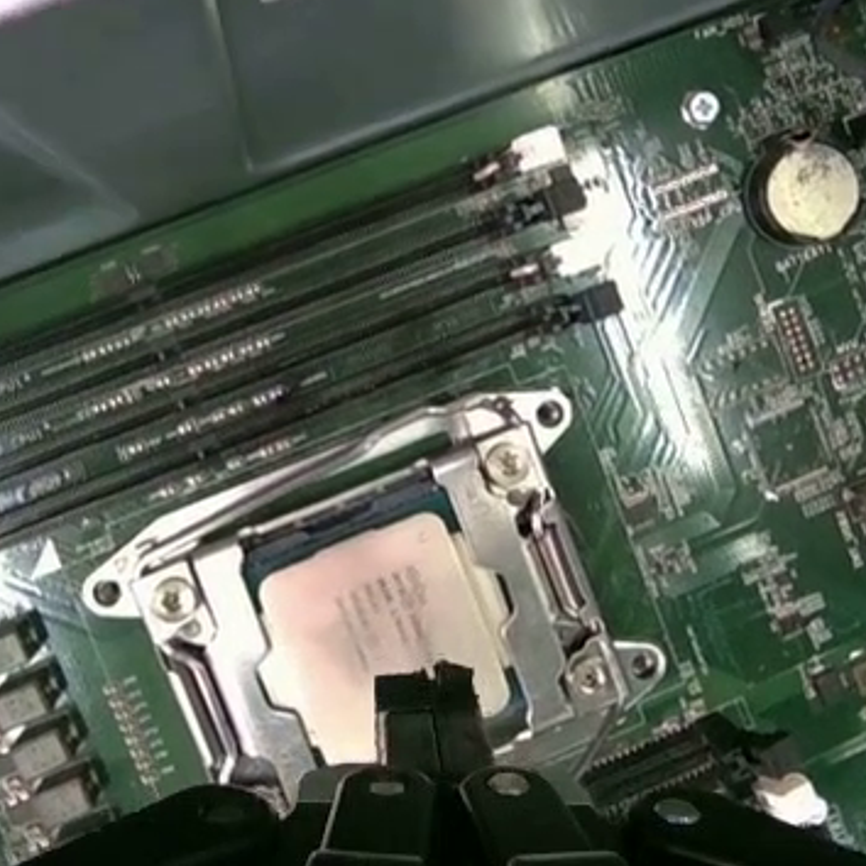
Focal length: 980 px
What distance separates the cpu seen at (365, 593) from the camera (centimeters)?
18.6cm.
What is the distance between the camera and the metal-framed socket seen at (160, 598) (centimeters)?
18.5cm.
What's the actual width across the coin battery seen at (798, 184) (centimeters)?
2.3cm.
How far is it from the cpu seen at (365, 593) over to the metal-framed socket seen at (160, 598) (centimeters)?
3.9cm.
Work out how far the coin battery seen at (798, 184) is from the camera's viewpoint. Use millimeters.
195mm.
